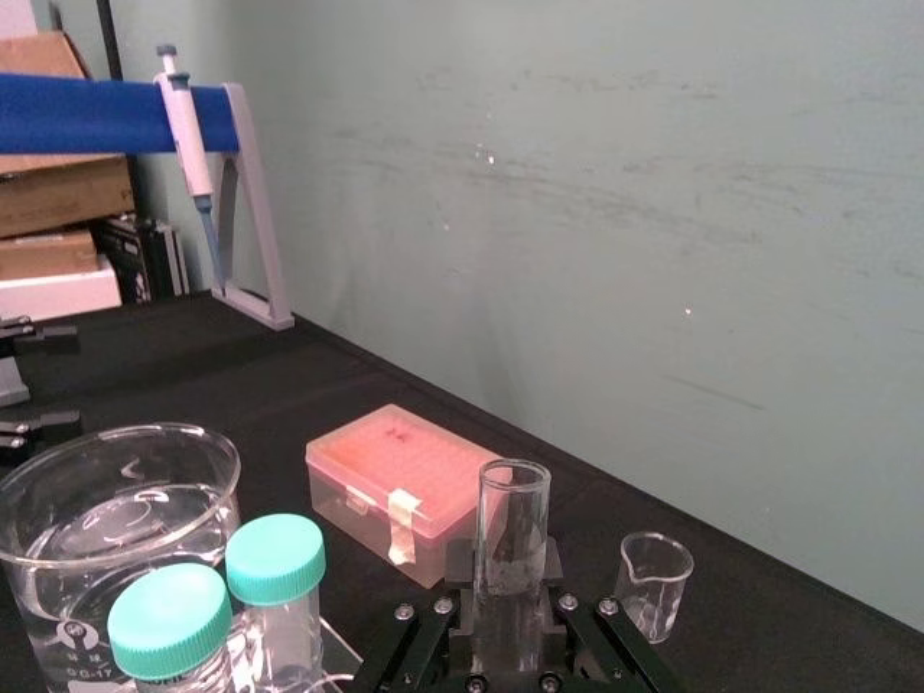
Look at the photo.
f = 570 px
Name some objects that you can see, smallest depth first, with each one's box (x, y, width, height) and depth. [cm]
bottle with teal cap: [107, 563, 128, 130]; 16.9 cm
bottle with teal cap: [225, 514, 100, 178]; 19.4 cm
small glass beaker: [0, 423, 240, 270]; 25.1 cm
small glass beaker: [615, 531, 79, 113]; 33.4 cm
pink pipette tip box: [306, 404, 192, 184]; 35.4 cm
white pipette: [154, 45, 71, 250]; 57.3 cm
pipette stand: [212, 82, 83, 249]; 64.6 cm
cardboard box: [0, 32, 133, 206]; 147.4 cm
cardboard box: [0, 256, 121, 65]; 147.7 cm
cardboard box: [0, 230, 98, 50]; 148.0 cm

